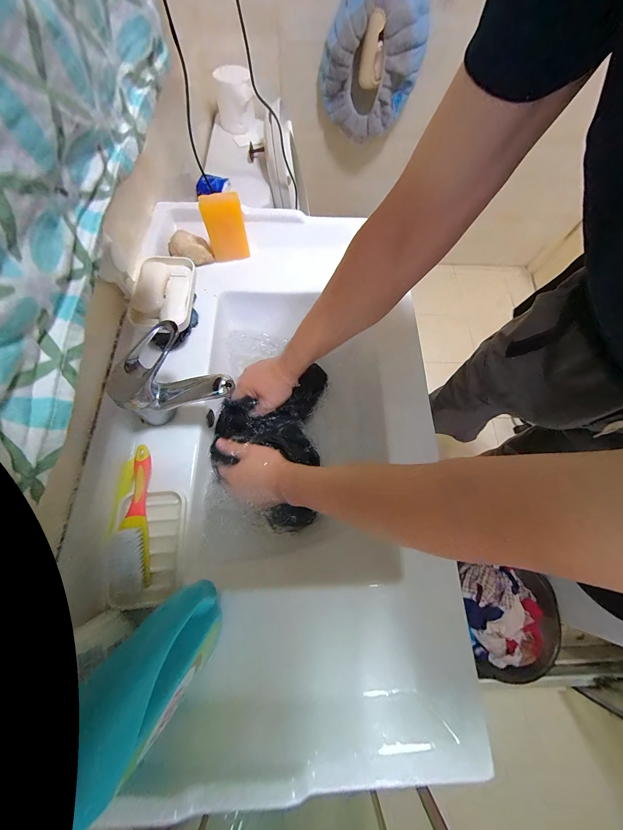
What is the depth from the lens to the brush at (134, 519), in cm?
35.1
